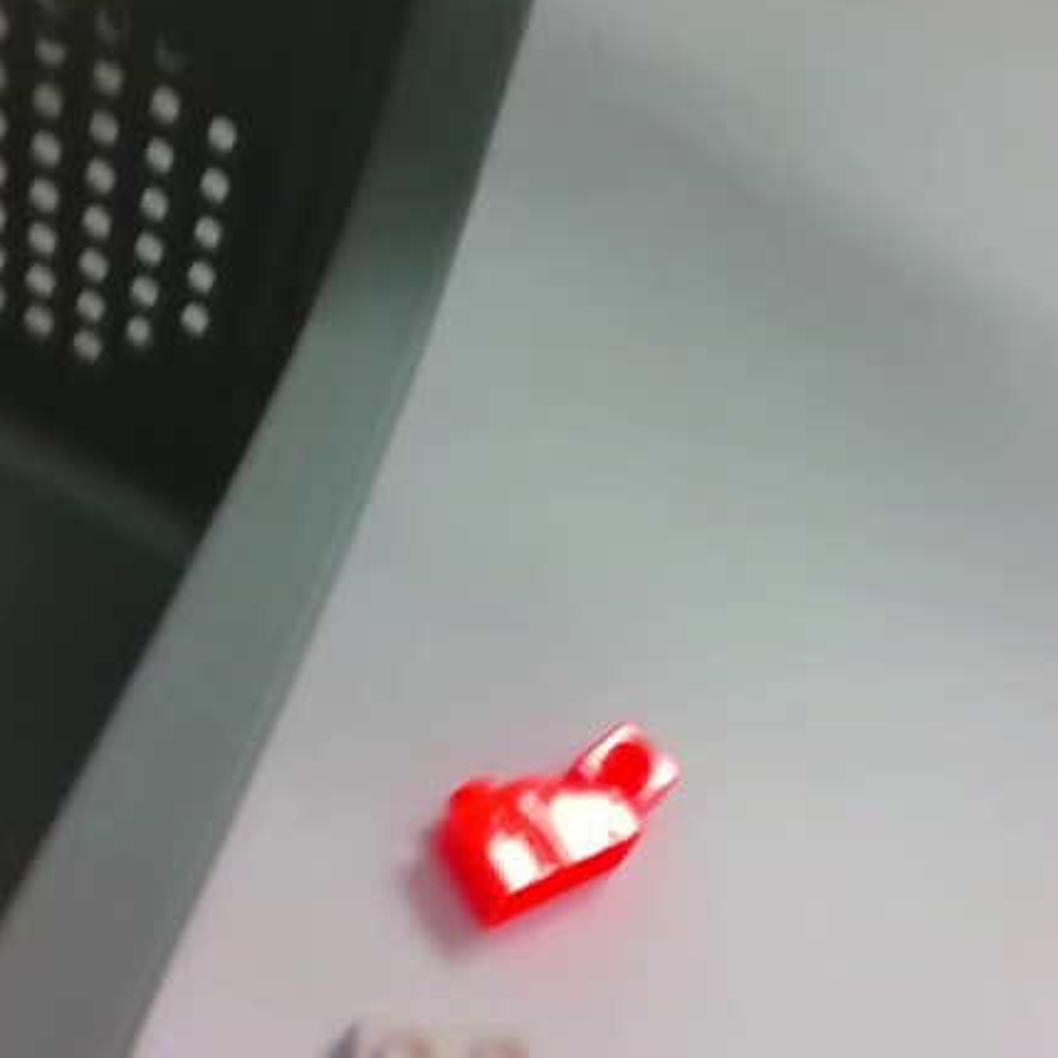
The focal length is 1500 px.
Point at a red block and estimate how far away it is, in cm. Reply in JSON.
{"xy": [525, 841], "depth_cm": 27.2}
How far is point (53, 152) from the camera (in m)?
0.25
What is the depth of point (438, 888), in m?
0.28
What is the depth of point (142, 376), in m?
0.28
